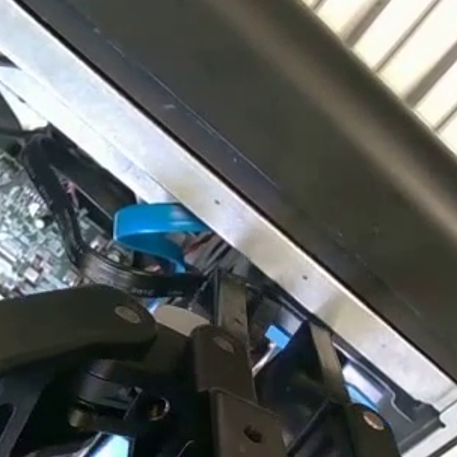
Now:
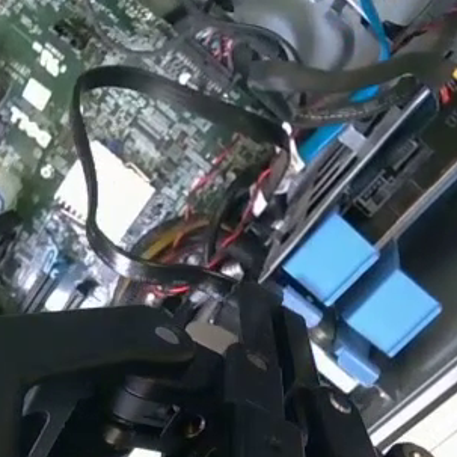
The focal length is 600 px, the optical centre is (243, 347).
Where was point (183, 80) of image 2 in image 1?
[32, 210]
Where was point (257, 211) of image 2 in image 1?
hidden
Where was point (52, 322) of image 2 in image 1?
on the gripper
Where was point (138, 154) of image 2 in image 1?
out of view
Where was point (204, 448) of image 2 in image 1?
on the gripper
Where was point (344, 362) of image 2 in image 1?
out of view
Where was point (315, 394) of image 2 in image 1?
on the gripper
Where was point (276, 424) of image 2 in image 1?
on the gripper
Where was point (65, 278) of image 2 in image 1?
out of view
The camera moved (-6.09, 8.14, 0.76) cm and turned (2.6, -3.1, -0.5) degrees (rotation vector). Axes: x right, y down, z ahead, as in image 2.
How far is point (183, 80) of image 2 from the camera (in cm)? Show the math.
In image 1: (32, 210)
Lens distortion: small
Without the rotation = (32, 210) rotated by (-2.6, 3.1, 0.5) degrees = (71, 239)
Disparity in y = 239 - 80 = 159 px
Pixels from centre = 239 - 347 = -108 px
Depth = (focal length × move down - pixels from centre × move ahead) / disparity = (600 × 8.14 - (-108) × 0.76) / 159 = (4884 - (-82.08)) / 159 = 4966.08 / 159 = 31.2 cm
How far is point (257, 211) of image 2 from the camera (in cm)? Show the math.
In image 1: hidden, so can't triangulate
Estimated depth ≈ 28.2 cm
